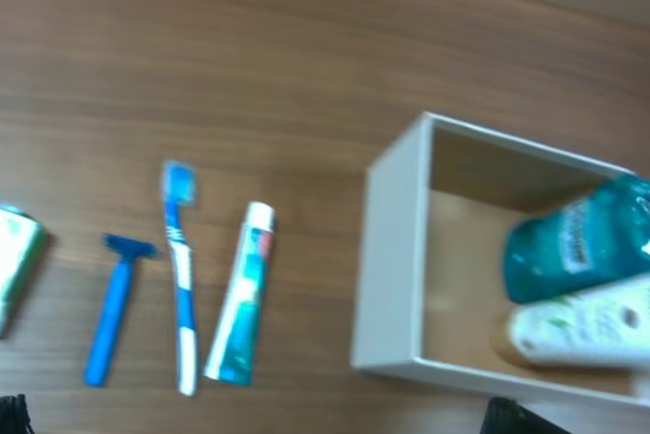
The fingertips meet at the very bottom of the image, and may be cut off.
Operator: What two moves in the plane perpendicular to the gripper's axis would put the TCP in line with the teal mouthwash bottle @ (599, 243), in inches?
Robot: right 9.9 in, then down 2.8 in
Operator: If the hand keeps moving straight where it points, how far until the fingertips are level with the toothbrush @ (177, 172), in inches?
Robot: 12.4 in
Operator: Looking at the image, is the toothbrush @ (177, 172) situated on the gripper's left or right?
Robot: left
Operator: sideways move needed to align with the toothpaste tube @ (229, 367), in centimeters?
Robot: left 2.1 cm
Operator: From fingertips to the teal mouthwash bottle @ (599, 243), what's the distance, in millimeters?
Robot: 356 mm
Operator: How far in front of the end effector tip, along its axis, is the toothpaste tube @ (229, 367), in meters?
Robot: 0.216 m
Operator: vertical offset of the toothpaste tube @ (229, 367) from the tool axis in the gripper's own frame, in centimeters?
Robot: down 16.6 cm
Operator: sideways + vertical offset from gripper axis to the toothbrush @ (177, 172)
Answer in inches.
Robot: left 2.6 in, then down 1.6 in
